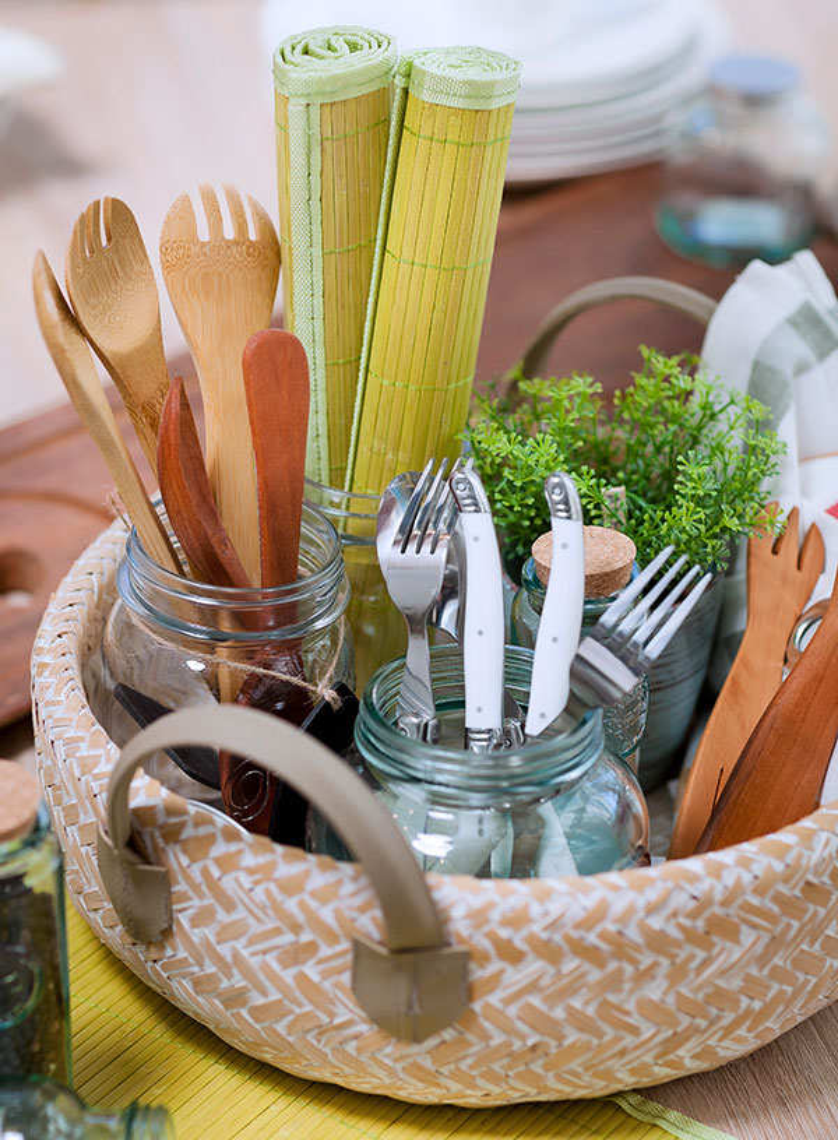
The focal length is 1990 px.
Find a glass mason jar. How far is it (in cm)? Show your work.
Pixel: (495, 788)
Edges: (355, 743), (645, 833)
Span in the image = sqrt((645 - 355)**2 + (833 - 743)**2) = 304 px
True span ~ 11.9 cm
Distance = focal length * true span / span in the image = 1990 * 11.9 / 304 = 77.9 cm
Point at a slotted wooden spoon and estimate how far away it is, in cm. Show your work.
Pixel: (219, 337)
Edges: (208, 186), (250, 580)
Span in the image = sqrt((250 - 208)**2 + (580 - 186)**2) = 396 px
True span ~ 17.2 cm
Distance = focal length * true span / span in the image = 1990 * 17.2 / 396 = 86.4 cm
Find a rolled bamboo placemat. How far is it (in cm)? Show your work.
Pixel: (328, 211)
Edges: (328, 484), (337, 27)
Span in the image = sqrt((337 - 328)**2 + (484 - 27)**2) = 457 px
True span ~ 20.2 cm
Distance = focal length * true span / span in the image = 1990 * 20.2 / 457 = 88.0 cm
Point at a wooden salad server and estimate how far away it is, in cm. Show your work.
Pixel: (278, 567)
Edges: (270, 831), (282, 333)
Span in the image = sqrt((282 - 270)**2 + (831 - 333)**2) = 498 px
True span ~ 20.6 cm
Distance = focal length * true span / span in the image = 1990 * 20.6 / 498 = 82.3 cm
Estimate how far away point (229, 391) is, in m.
0.867
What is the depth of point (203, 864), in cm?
75.2
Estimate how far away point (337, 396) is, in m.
0.934
